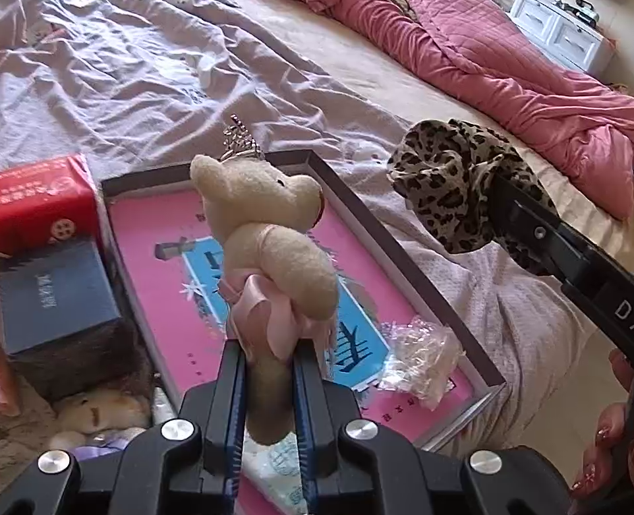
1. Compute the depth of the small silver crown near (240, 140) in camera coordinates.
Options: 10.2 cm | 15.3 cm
15.3 cm
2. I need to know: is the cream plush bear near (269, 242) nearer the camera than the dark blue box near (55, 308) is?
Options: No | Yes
Yes
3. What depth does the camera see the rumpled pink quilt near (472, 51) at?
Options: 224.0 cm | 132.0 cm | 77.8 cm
77.8 cm
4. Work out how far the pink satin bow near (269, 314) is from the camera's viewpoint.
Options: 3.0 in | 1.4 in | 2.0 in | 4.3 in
4.3 in
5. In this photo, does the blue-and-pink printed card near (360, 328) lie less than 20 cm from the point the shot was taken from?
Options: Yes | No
No
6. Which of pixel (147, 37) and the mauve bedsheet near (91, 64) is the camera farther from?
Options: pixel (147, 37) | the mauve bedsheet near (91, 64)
pixel (147, 37)
